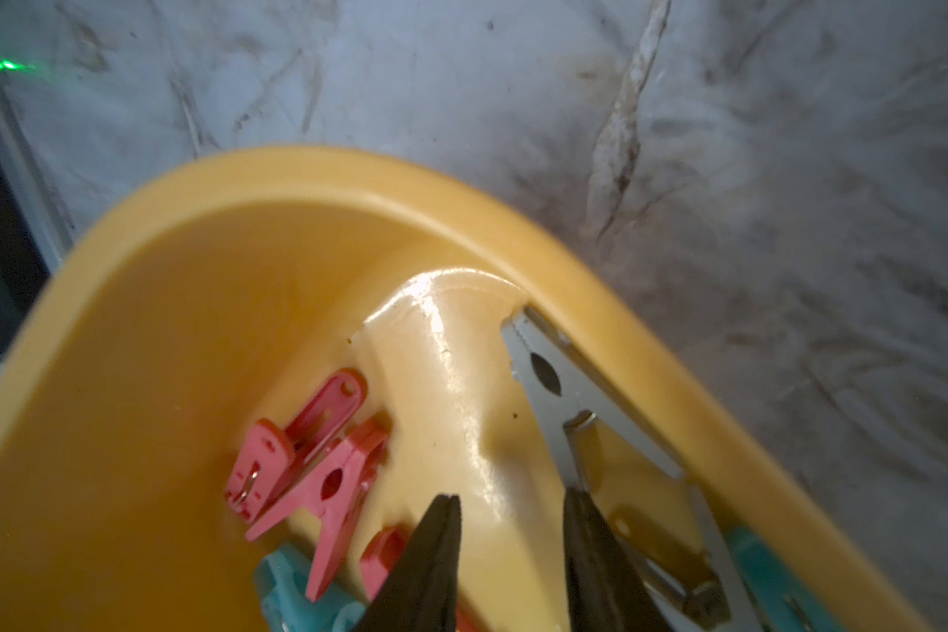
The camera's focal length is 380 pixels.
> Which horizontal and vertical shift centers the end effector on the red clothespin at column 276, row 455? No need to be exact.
Correction is 66 mm to the left and 4 mm up.
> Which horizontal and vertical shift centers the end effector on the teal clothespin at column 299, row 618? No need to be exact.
Correction is 65 mm to the left and 45 mm down.
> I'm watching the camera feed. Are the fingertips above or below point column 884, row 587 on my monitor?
The fingertips appear above point column 884, row 587 in the image.
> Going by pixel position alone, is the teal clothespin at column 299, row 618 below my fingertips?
Yes.
